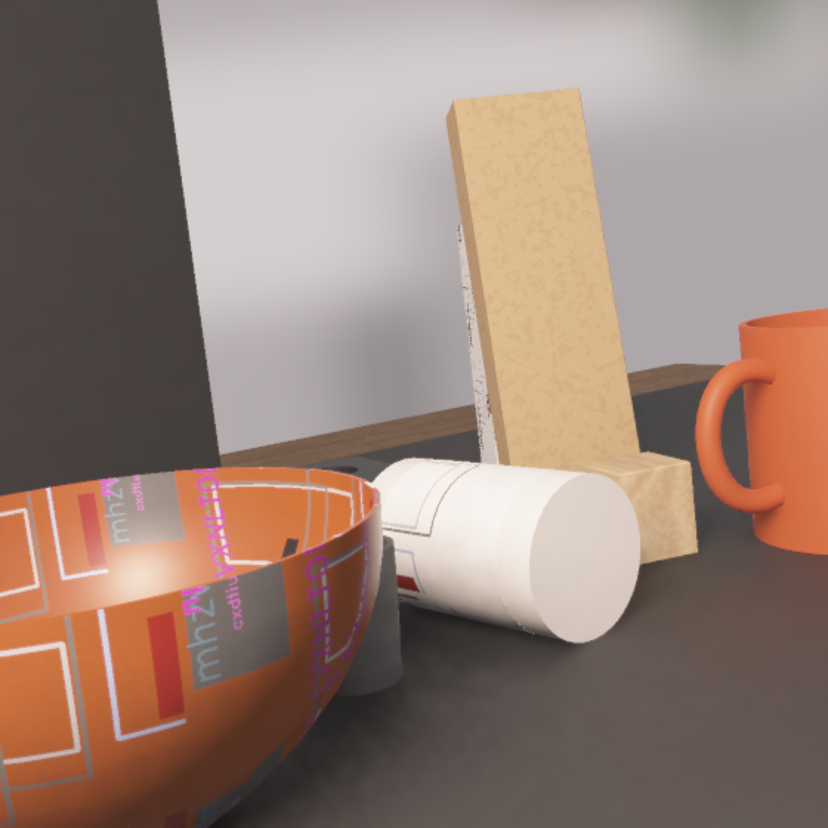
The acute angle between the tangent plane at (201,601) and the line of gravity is 3 deg.
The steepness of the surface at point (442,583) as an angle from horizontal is 74 deg.
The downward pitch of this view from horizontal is 8 deg.
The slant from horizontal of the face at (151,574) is 65 deg.
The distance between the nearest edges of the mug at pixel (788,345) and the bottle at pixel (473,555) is 0.063 m.
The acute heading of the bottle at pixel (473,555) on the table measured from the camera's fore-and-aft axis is 41 deg.
